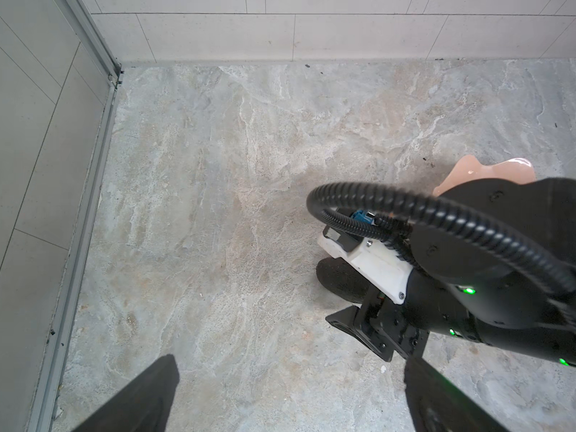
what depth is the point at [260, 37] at 0.506 meters.
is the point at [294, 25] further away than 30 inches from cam Nope.
